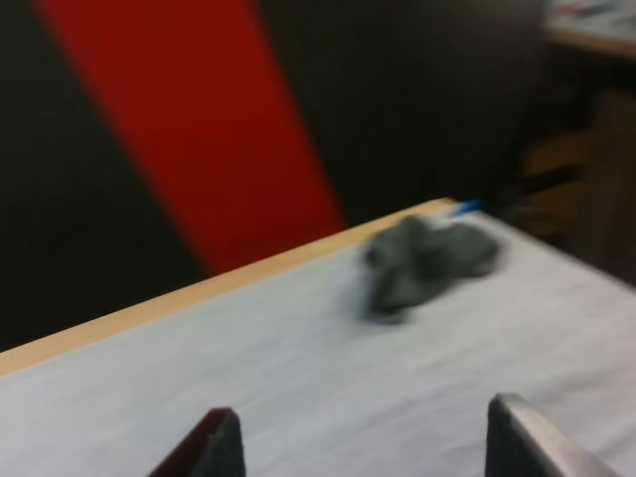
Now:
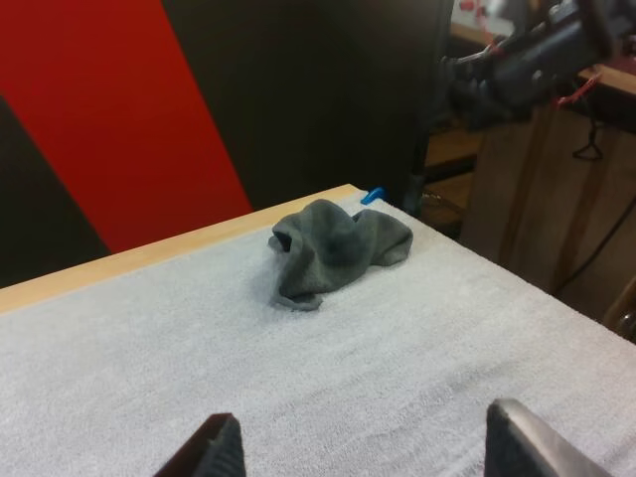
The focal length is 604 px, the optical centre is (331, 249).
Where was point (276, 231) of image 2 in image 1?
[365, 248]
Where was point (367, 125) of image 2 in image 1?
[457, 139]
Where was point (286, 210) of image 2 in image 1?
[375, 227]
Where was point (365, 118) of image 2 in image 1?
[454, 132]
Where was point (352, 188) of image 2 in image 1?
[440, 202]
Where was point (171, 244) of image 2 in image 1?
[268, 265]
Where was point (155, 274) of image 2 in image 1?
[253, 293]
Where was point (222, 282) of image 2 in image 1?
[314, 299]
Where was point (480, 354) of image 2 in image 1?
[573, 365]
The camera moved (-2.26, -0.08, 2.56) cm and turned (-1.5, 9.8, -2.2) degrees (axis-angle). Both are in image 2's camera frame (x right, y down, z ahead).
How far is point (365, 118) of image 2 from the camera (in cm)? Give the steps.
Match in image 1: (454, 132)
Lens distortion: small
With the camera's turn undone = (454, 132) rotated by (1.5, -9.8, 2.2) degrees = (354, 121)
Shift in x = 354 − 365 = -11 px
Pixels from centre = 354 − 331 = 23 px
Depth = (focal length × move right − pixels from centre × move ahead) / shift = (604 × (-2.26) − 23 × 2.56) / (-11) = (-1365.04 − 58.88) / (-11) = -1423.92 / (-11) = 129.4 cm
